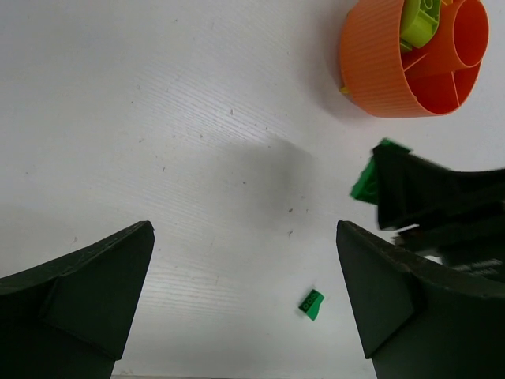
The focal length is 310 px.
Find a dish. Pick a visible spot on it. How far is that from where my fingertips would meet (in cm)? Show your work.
Where the fingertips would meet: at (242, 227), depth ≈ 14.9 cm
Dish: at (379, 72), depth ≈ 31.0 cm
Forward = object depth − fingertip depth = 31.0 − 14.9 = 16.1 cm
Right of the fingertips ≈ 13.2 cm
Down from the fingertips ≈ -13.9 cm
Total distance = √(forward² + right² + down²) = √(16.1² + 13.2² + (-13.9)²) = 25.0 cm
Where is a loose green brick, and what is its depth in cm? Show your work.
Pixel: (310, 304)
Opposite edges: (305, 314), (321, 293)
Size in the image = √((321 − 305)² + (314 − 293)²) = 26 px
Physical size ≈ 3.2 cm
Depth = focal length × physical size / size in the image = 310 × 3.2 / 26 = 38.2 cm
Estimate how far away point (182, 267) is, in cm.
30.7
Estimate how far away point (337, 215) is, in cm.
40.3
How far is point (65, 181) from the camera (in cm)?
24.8
